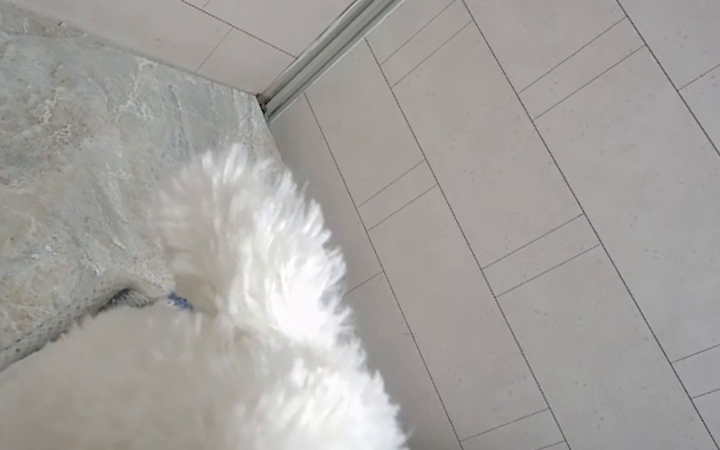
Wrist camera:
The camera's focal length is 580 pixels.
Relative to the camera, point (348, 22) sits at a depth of 870 mm.
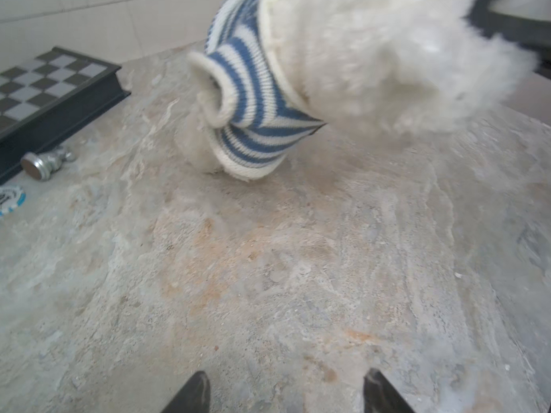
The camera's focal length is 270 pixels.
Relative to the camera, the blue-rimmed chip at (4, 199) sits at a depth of 304 mm.
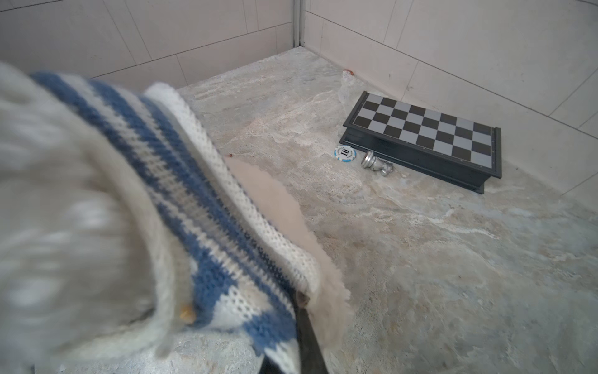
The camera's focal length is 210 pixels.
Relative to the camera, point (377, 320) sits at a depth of 248 mm.
